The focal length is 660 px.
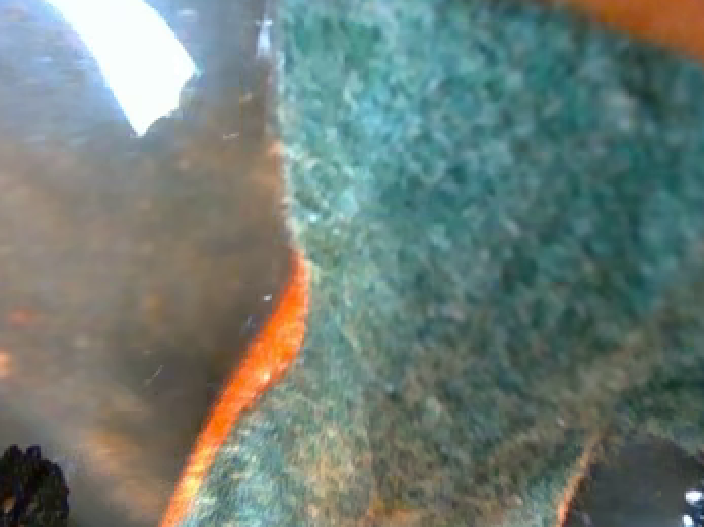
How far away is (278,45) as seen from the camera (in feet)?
0.222

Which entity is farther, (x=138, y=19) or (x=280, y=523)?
(x=280, y=523)

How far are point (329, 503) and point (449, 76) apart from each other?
64 mm

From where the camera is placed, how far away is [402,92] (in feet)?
0.210

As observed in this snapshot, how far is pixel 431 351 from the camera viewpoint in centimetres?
7.7

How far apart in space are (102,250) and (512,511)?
0.067m

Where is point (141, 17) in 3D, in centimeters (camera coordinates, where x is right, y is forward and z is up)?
(-2.2, 7.1, 2.6)

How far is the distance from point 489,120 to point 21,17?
0.053 meters

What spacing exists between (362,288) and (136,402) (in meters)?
0.052

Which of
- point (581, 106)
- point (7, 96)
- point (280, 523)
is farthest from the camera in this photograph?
point (280, 523)

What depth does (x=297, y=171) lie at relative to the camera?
0.074 metres

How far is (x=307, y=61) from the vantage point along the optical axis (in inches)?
2.59

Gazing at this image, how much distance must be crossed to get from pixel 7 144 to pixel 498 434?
0.235 ft

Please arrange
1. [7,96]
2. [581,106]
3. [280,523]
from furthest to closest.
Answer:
[280,523]
[7,96]
[581,106]

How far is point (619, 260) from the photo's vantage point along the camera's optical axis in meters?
0.066

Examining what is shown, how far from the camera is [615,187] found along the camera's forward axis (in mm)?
63

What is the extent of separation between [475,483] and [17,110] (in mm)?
74

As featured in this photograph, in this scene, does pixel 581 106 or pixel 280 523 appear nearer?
pixel 581 106

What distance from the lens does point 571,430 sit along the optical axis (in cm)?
8.0

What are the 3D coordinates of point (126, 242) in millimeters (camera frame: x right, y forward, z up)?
(-30, 89, 3)

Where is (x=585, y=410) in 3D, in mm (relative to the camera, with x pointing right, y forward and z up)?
(28, 78, -18)

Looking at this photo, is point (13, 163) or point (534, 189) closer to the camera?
point (534, 189)

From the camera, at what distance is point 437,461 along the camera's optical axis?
0.085m
